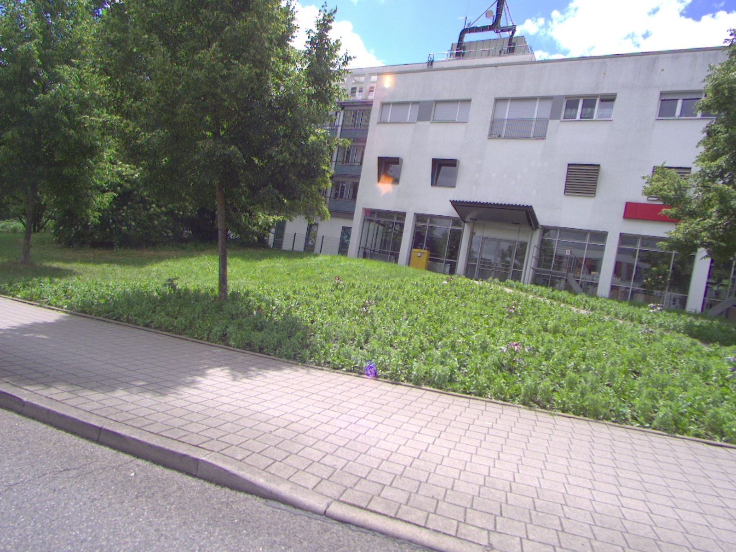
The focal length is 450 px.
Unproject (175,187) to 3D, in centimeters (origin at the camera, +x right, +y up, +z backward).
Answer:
(-425, 186, -1000)

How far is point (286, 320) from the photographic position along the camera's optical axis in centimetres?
837

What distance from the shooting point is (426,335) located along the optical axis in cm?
925

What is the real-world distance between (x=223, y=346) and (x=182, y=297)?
417cm

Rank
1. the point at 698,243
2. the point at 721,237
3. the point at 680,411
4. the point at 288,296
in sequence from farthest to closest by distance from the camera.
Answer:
the point at 721,237 → the point at 698,243 → the point at 288,296 → the point at 680,411

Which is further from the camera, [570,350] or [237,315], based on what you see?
[237,315]

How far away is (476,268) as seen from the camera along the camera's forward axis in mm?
26260

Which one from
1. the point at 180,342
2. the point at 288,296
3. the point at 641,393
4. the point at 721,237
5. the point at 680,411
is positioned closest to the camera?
the point at 680,411

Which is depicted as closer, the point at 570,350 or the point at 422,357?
the point at 422,357

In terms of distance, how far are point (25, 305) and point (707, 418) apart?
1207 centimetres

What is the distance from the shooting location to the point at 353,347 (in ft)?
26.1

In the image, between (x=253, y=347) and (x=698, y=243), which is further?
(x=698, y=243)

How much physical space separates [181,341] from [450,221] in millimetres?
22007

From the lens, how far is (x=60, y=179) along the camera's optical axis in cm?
1390

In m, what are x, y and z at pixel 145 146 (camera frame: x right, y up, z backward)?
(-4.66, 2.60, -9.51)

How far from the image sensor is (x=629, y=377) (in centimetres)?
726

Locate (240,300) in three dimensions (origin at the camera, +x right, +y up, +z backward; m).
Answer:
(-3.00, -0.55, -10.60)

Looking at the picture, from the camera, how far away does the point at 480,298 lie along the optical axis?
1344 centimetres

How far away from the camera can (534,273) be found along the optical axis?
24.8 m

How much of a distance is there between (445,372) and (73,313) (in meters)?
7.26

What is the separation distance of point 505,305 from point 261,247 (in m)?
15.2

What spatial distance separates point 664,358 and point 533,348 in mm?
2453

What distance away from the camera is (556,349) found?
8165mm
